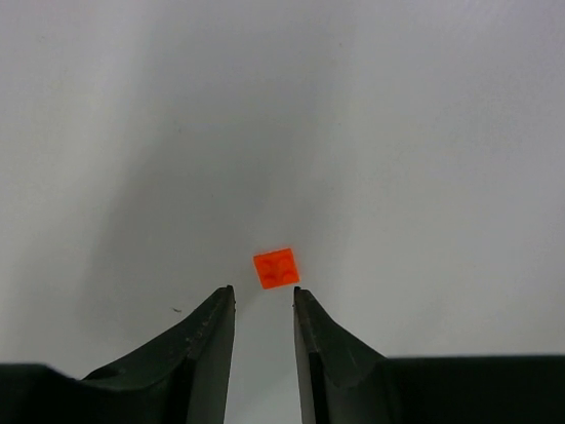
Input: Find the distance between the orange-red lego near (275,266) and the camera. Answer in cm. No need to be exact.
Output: About 17 centimetres.
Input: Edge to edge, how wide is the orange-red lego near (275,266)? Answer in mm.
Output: About 16 millimetres.
